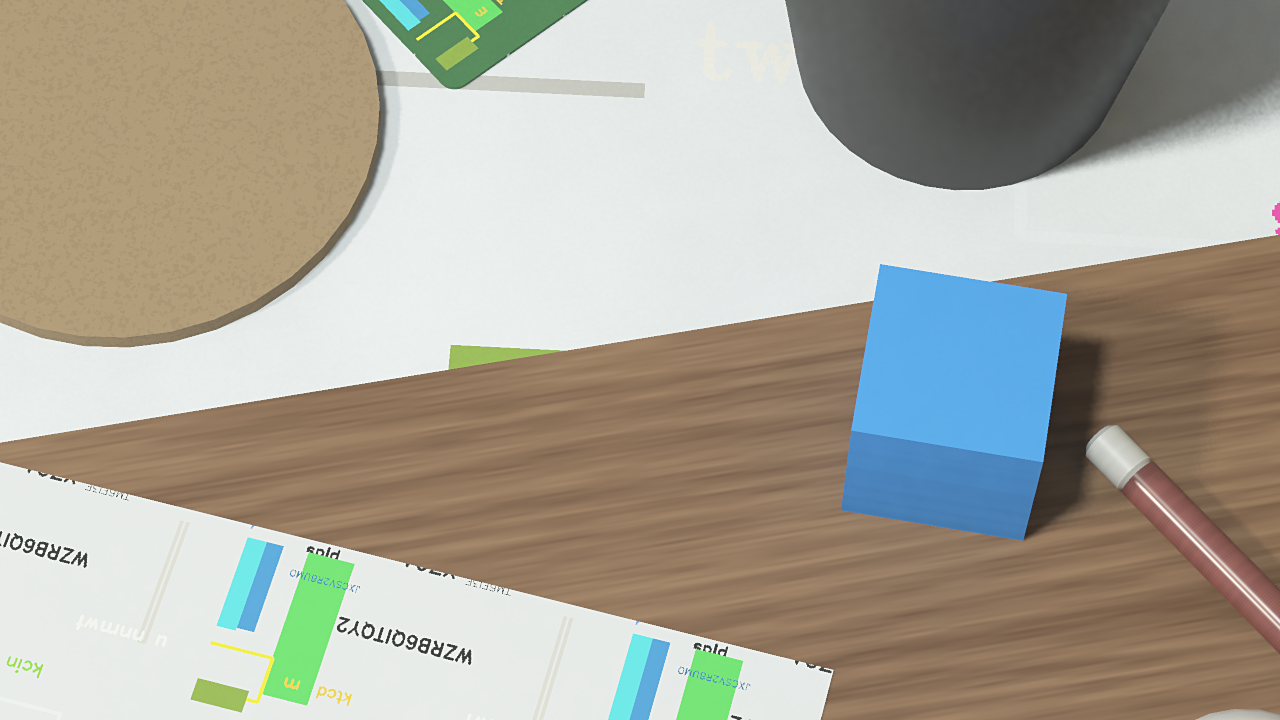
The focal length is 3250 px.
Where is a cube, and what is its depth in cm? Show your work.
Location: (953, 402)
Endpoints: (933, 525), (975, 279)
Span in the image = √((975 − 933)² + (525 − 279)²) = 250 px
Physical span ≈ 4.5 cm
Distance = focal length × physical span ÷ span in the image = 3250 × 4.5 ÷ 250 = 58.5 cm
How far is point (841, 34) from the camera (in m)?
0.569
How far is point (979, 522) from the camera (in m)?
0.574
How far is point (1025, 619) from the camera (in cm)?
57.0
